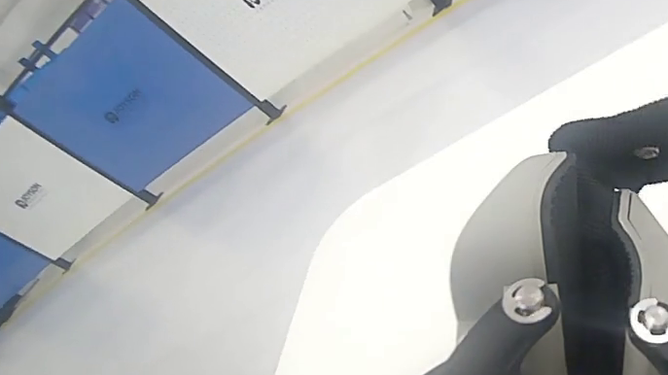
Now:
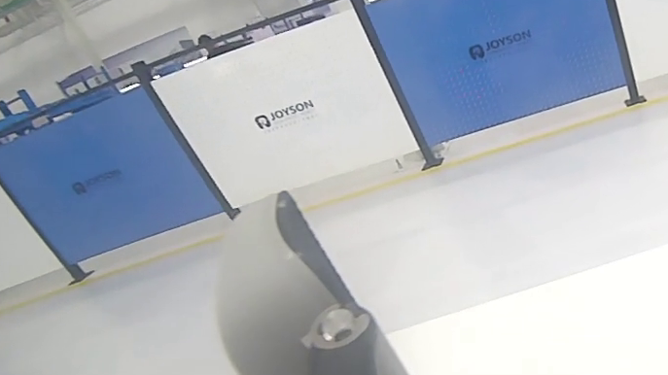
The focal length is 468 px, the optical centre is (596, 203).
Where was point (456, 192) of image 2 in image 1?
[474, 30]
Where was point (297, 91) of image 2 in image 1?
out of view
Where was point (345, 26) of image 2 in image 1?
out of view
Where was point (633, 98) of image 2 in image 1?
out of view
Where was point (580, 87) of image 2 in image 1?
out of view
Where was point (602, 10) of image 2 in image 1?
out of view
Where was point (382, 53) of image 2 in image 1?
out of view
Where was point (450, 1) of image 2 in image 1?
out of view
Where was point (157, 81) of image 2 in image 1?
out of view
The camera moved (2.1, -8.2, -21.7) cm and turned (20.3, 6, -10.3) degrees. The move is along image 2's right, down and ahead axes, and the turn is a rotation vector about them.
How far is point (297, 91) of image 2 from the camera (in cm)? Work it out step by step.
Match in image 1: out of view, so can't triangulate
Estimated depth ≈ 292.9 cm
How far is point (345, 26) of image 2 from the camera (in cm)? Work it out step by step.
Match in image 1: out of view, so can't triangulate
Estimated depth ≈ 282.2 cm
